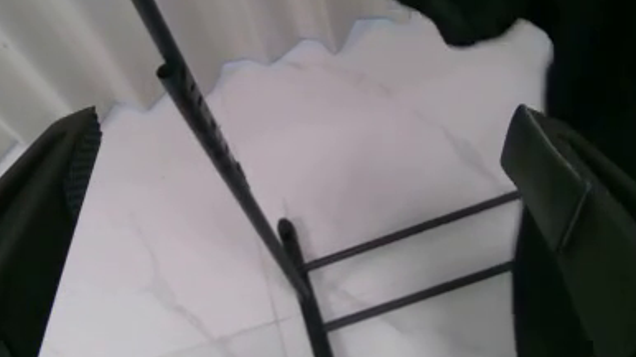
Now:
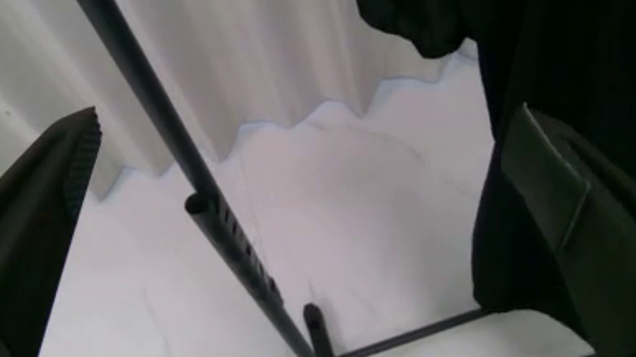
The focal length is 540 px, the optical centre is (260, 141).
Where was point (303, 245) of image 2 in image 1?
[280, 170]
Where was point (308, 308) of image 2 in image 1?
[282, 222]
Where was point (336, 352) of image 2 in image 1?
[306, 259]
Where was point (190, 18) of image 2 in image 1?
out of view
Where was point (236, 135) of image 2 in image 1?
[220, 74]
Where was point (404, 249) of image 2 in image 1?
[371, 171]
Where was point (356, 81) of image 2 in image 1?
[332, 21]
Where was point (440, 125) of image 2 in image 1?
[409, 63]
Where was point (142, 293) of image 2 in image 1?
[132, 215]
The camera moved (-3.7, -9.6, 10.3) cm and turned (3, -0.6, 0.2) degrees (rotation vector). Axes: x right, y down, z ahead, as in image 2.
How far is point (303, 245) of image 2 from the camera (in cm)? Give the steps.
In image 1: (280, 170)
Lens distortion: small
Without the rotation = (280, 170) rotated by (-3, 0.6, -0.2) degrees = (286, 198)
Parallax in y = 198 - 245 = -47 px
Pixels from centre = 198 - 141 = 57 px
Depth = (focal length * move down - pixels from centre * move ahead) / parallax = (540 * (-9.6) - 57 * 10.3) / (-47) = (-5184 - 587.1) / (-47) = -5771.1 / (-47) = 122.8 cm
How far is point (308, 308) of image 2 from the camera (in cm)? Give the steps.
In image 1: (282, 222)
Lens distortion: small
Without the rotation = (282, 222) rotated by (-3, 0.6, -0.2) degrees = (288, 251)
Parallax in y = 251 - 308 = -57 px
Pixels from centre = 251 - 141 = 110 px
Depth = (focal length * move down - pixels from centre * move ahead) / parallax = (540 * (-9.6) - 110 * 10.3) / (-57) = (-5184 - 1133) / (-57) = -6317 / (-57) = 110.8 cm
